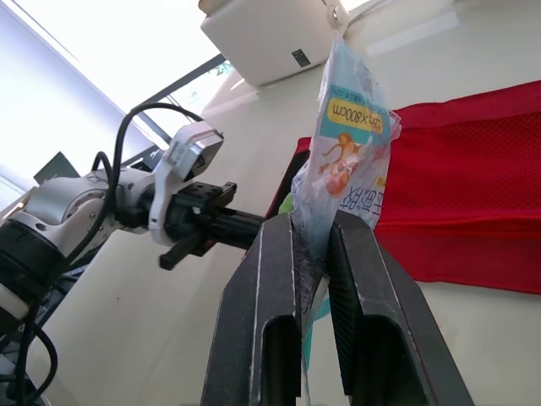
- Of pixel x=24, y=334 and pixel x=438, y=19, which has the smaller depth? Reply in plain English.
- Between pixel x=24, y=334 and pixel x=438, y=19, the one more in the foreground is pixel x=24, y=334.
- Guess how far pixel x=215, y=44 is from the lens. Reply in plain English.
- From the viewpoint of this photo, pixel x=215, y=44 is 62.9 cm away.
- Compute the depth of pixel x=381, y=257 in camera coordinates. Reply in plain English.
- Pixel x=381, y=257 is at a depth of 7.0 cm.
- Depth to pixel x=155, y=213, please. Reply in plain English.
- Relative to the camera, pixel x=155, y=213 sits at a depth of 29.4 cm.
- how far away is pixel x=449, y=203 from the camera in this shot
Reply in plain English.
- The distance from the camera to pixel x=449, y=203 comes out to 24.0 cm.
